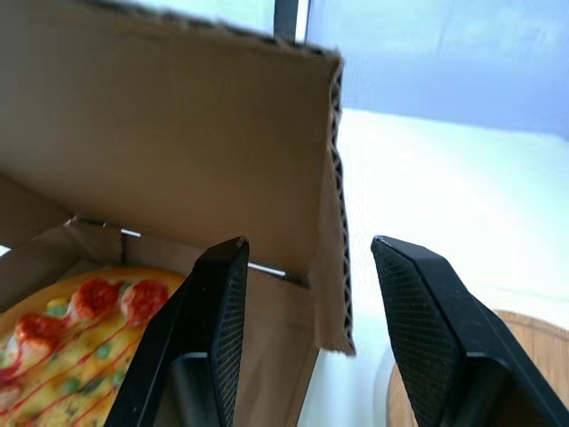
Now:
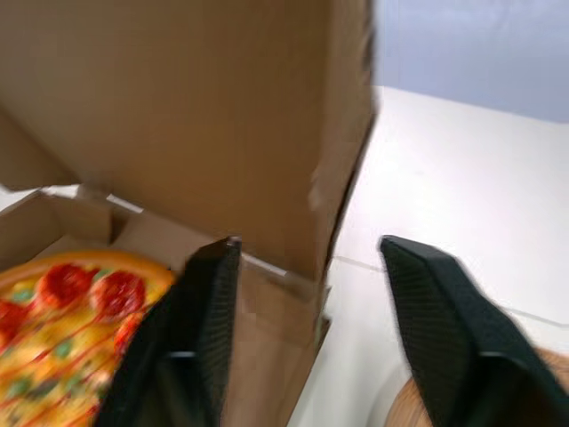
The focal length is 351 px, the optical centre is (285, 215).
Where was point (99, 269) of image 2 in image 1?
[123, 282]
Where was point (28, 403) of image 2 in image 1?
[81, 397]
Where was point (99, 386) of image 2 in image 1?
hidden
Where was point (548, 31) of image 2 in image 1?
[478, 54]
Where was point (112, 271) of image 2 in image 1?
[136, 283]
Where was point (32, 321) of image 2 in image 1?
[71, 331]
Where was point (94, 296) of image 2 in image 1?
[124, 304]
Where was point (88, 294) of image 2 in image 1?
[117, 304]
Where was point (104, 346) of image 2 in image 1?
hidden
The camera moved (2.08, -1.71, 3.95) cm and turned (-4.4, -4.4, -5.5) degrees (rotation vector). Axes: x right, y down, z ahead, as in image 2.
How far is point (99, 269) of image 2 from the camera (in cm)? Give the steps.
Match in image 1: (123, 282)
Lens distortion: small
Corrected for the turn = (123, 282) rotated by (4.4, 4.4, 5.5) degrees = (152, 239)
Shift in x = 152 - 99 = 53 px
Pixels from centre = 152 - 285 = -133 px
Depth = (focal length * move right - pixels from centre * move ahead) / shift = (351 * 2.08 - (-133) * 3.95) / 53 = (730.08 - (-525.35)) / 53 = 1255.43 / 53 = 23.7 cm
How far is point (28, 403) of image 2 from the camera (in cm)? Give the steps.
Match in image 1: (81, 397)
Lens distortion: small
Corrected for the turn = (81, 397) rotated by (4.4, 4.4, 5.5) degrees = (108, 340)
Shift in x = 108 - 28 = 80 px
Pixels from centre = 108 - 285 = -177 px
Depth = (focal length * move right - pixels from centre * move ahead) / shift = (351 * 2.08 - (-177) * 3.95) / 80 = (730.08 - (-699.15)) / 80 = 1429.23 / 80 = 17.9 cm
